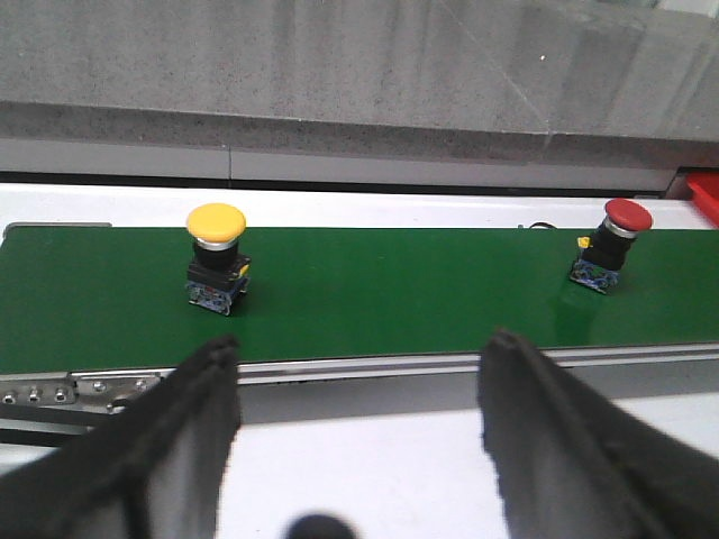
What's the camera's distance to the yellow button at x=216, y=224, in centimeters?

37.3 cm

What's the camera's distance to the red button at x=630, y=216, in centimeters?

44.3 cm

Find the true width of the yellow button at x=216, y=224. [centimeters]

3.8 cm

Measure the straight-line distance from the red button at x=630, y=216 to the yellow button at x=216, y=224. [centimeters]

32.1 cm

